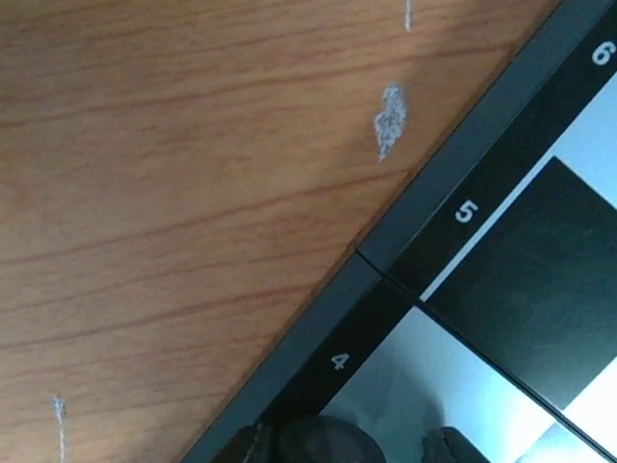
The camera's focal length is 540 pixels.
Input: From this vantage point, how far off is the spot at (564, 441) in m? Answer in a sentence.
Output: The z-distance from the camera to the spot at (564, 441) is 0.089m.
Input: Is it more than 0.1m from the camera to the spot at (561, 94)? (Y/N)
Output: N
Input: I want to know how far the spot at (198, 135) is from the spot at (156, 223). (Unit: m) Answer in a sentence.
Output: Measured in 3D, the distance from the spot at (198, 135) to the spot at (156, 223) is 0.019m.
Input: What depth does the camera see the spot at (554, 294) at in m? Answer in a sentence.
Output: In this image, the depth of the spot at (554, 294) is roughly 0.086m.
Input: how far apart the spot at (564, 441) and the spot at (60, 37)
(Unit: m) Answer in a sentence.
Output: The distance from the spot at (564, 441) to the spot at (60, 37) is 0.120m.
